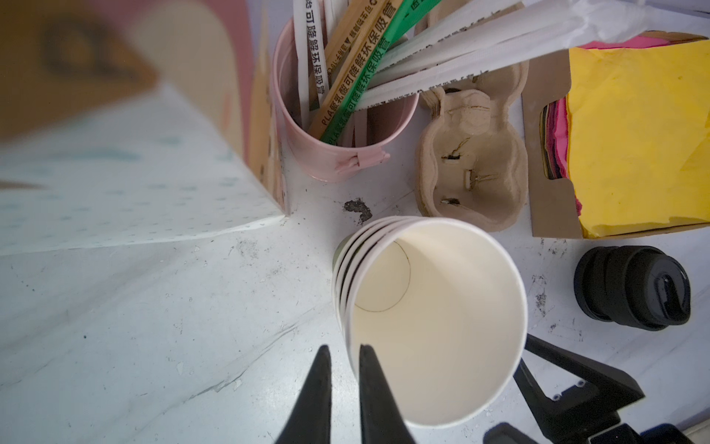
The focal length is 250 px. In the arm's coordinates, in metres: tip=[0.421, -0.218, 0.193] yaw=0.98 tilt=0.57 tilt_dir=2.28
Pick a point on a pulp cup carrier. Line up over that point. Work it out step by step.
Pulp cup carrier: at (472, 169)
Going straight down, the gripper lands at: (317, 285)
Gap right in the picture: about 0.168 m
Gap up in the picture: about 0.115 m
Picture right, in the arm's axes = (cos(yaw), sin(yaw)) = (cos(0.98), sin(0.98)) = (0.557, 0.830)
Picture up, in the arm's axes = (-sin(yaw), cos(yaw)) = (-0.830, 0.557)
Move = gap right * picture right + gap up * picture up = 0.168 * (0.557, 0.830) + 0.115 * (-0.830, 0.557) = (-0.002, 0.203) m
New position = tip + move = (0.421, -0.218) + (-0.002, 0.203) = (0.419, -0.015) m
Length of the move = sqrt((-0.002)^2 + 0.203^2) = 0.203 m
Lined up already (within 0.02 m)? 0.203 >= 0.02, so no
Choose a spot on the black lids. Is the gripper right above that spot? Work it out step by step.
Black lids: at (629, 288)
Going straight down, the gripper lands at: (317, 285)
Gap right in the picture: about 0.337 m
Gap up in the picture: about -0.007 m
Picture right, in the arm's axes = (cos(yaw), sin(yaw)) = (cos(0.98), sin(0.98)) = (0.557, 0.830)
Picture up, in the arm's axes = (-sin(yaw), cos(yaw)) = (-0.830, 0.557)
Move = gap right * picture right + gap up * picture up = 0.337 * (0.557, 0.830) + (-0.007) * (-0.830, 0.557) = (0.194, 0.276) m
New position = tip + move = (0.421, -0.218) + (0.194, 0.276) = (0.615, 0.058) m
Length of the move = sqrt(0.194^2 + 0.276^2) = 0.337 m
Lined up (within 0.02 m)? 0.337 >= 0.02, so no
